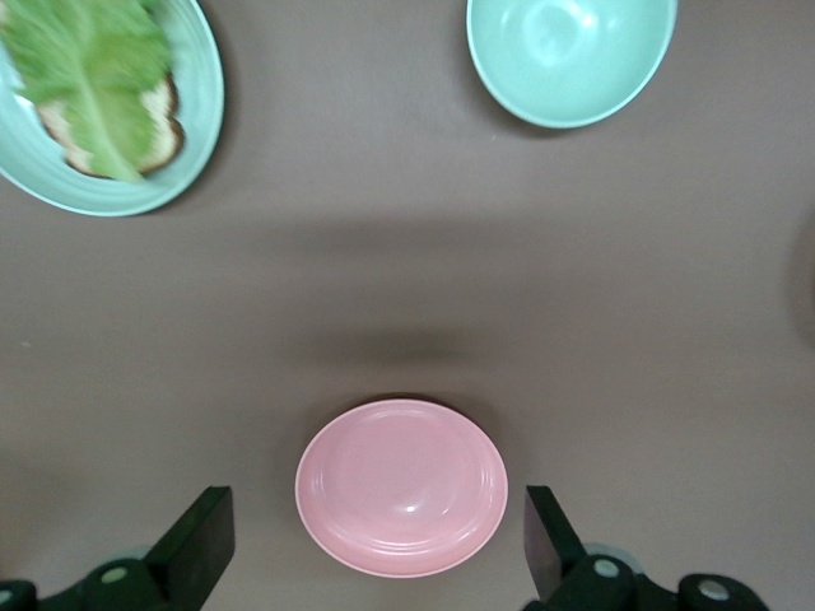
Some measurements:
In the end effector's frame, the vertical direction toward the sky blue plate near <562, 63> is up.
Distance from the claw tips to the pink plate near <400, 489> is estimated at 33.6 centimetres.
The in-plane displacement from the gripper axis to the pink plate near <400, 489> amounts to 0.1 centimetres left and 14.0 centimetres down.
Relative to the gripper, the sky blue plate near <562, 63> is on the right.
